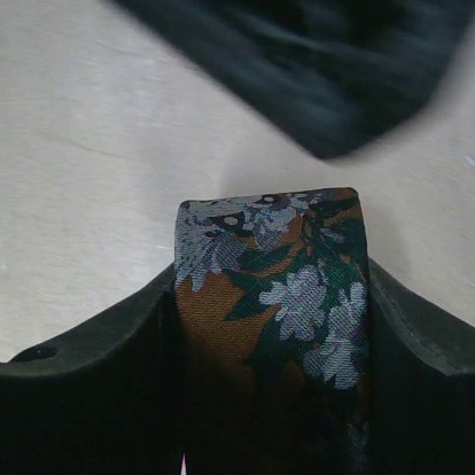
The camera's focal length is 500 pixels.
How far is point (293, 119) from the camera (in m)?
0.151
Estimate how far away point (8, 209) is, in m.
0.162
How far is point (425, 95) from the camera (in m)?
0.148
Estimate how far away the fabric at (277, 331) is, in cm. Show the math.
Physical size ≈ 4.0 cm
Edges: (181, 332), (365, 331)
Size in the image = √((365 - 181)² + (332 - 331)²) = 184 px
Distance from the camera = focal length · physical size / size in the image = 500 · 4.0 / 184 = 10.9 cm
